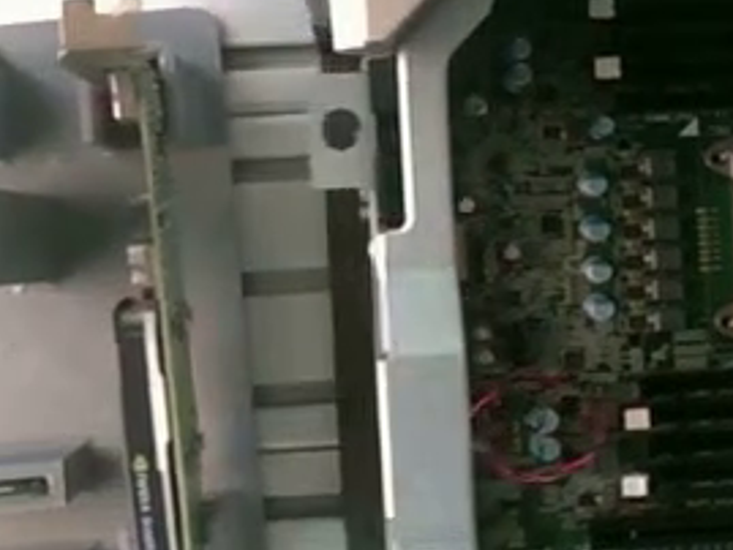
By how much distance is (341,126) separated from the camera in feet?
0.75

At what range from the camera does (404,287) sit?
22.3 cm

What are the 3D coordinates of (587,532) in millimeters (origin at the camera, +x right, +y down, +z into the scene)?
(74, 86, 361)

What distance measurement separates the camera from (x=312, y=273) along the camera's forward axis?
1.249 ft

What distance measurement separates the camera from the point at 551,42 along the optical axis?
0.36m

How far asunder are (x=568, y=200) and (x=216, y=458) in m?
0.15

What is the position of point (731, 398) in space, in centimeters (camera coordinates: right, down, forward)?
(12.3, 4.2, 35.8)

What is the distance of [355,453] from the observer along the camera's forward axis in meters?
0.37

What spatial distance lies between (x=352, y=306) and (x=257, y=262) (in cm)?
3.8

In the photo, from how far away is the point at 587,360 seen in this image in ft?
1.18

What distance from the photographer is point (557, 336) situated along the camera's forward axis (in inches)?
14.19

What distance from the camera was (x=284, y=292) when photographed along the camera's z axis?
0.38 m

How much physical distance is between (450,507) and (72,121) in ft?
0.74

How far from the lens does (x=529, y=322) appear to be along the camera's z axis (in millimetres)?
359

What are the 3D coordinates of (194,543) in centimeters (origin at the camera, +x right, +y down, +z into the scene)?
(-4.9, 7.8, 31.8)
